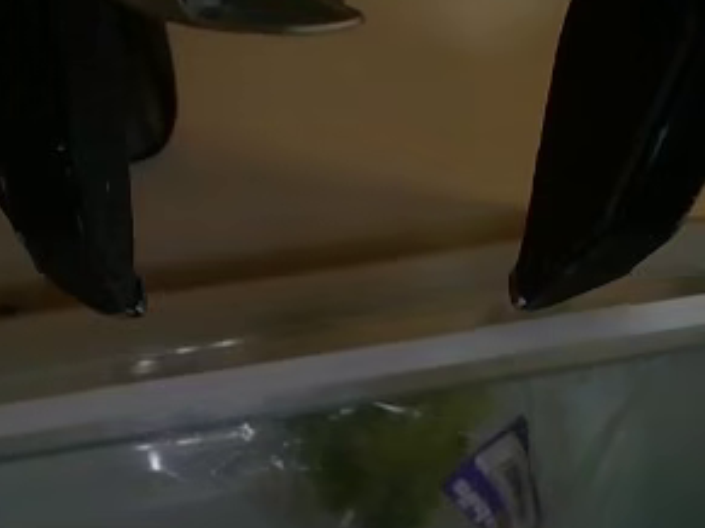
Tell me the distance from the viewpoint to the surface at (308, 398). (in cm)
34.9 centimetres

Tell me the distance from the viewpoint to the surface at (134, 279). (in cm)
11.0 centimetres

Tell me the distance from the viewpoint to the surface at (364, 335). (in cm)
36.6 centimetres

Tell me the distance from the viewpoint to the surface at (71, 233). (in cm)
8.9 centimetres

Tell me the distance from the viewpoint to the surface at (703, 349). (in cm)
39.9 centimetres

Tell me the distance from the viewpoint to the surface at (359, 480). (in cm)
53.4 centimetres

